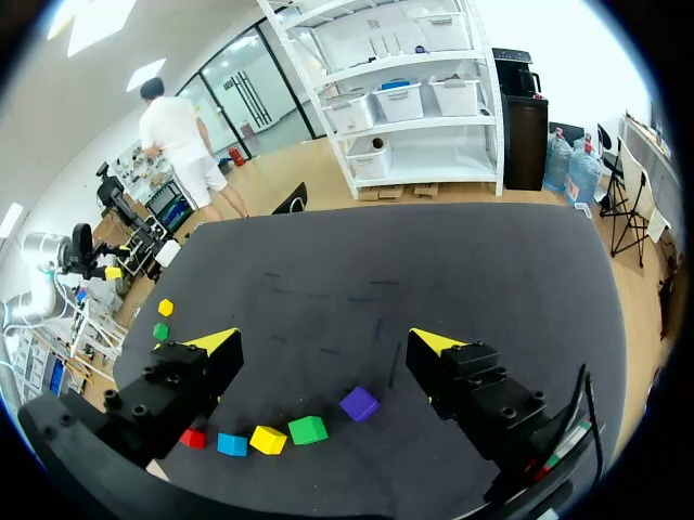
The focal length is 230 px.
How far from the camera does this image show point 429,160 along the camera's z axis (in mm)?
1542

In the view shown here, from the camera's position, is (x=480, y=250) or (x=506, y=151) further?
(x=506, y=151)

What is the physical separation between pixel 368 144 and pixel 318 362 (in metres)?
1.66

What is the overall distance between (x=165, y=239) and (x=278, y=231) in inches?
145.20

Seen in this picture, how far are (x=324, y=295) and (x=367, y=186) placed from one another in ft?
5.40

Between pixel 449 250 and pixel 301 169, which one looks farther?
pixel 301 169

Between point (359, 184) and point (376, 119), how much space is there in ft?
1.78

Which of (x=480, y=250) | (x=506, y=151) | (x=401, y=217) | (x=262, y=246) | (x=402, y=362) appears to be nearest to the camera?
(x=402, y=362)

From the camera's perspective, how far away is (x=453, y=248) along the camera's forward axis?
0.32 meters

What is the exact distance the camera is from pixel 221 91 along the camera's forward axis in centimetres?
312.6

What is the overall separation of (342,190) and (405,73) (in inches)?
47.83

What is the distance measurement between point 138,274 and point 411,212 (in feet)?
14.14

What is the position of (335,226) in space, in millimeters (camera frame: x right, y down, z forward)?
(6, -52, 462)

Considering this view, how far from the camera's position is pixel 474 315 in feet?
0.79

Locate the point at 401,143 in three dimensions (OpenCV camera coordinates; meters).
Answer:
(0.585, -0.925, 1.725)

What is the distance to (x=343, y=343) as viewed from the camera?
11.33 inches

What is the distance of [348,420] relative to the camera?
0.21m

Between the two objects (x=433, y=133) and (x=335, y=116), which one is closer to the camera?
(x=335, y=116)

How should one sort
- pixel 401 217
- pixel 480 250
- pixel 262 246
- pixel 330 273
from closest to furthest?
pixel 480 250 < pixel 330 273 < pixel 401 217 < pixel 262 246

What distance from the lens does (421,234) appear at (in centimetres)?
36.4

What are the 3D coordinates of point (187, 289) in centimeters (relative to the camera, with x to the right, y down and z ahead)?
(-39.8, 10.2, 53.1)

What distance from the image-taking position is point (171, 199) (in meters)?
3.60

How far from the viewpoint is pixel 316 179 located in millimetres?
2458
